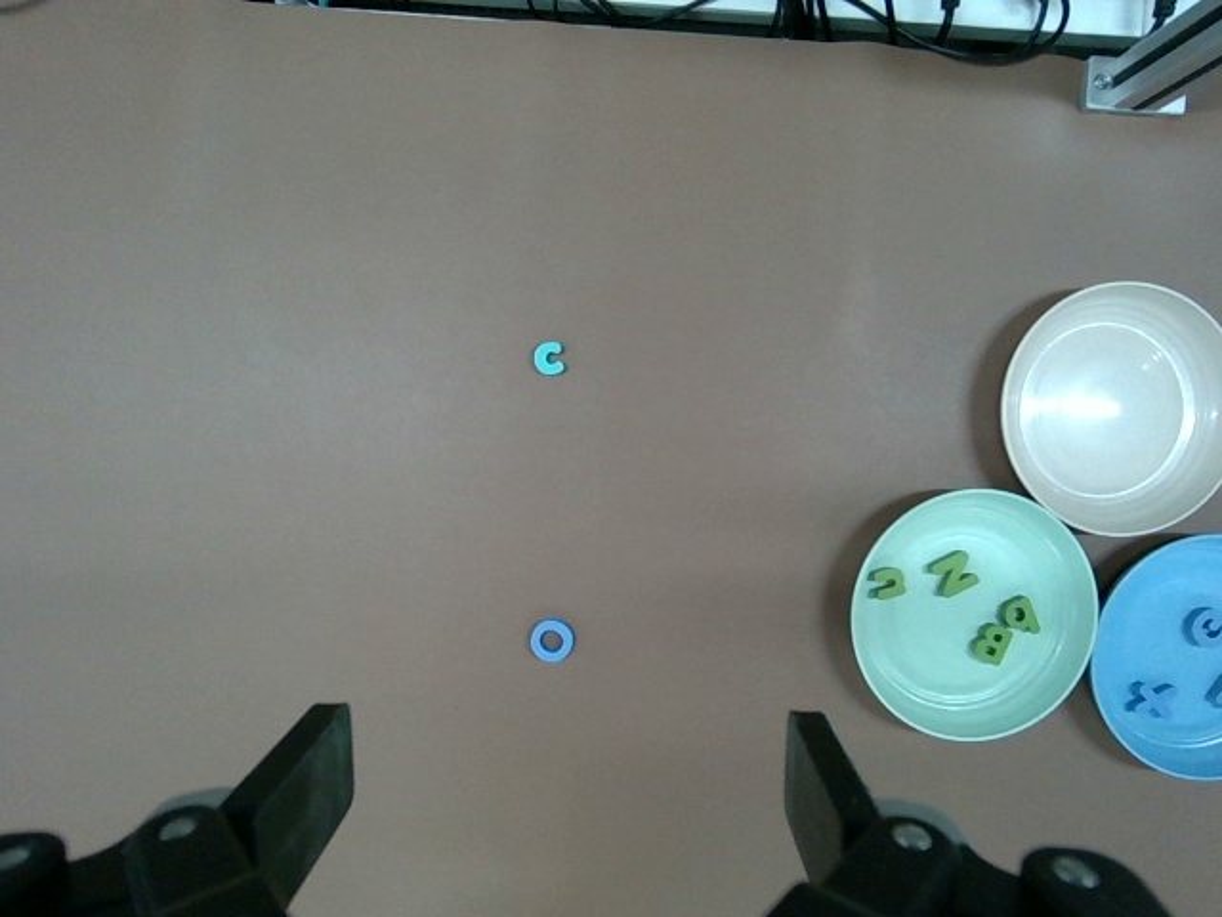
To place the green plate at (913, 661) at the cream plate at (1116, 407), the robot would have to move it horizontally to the right in the image.
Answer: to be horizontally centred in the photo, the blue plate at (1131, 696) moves left.
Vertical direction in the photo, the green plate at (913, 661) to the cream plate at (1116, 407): up.
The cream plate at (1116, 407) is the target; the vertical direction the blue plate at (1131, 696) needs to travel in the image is up.
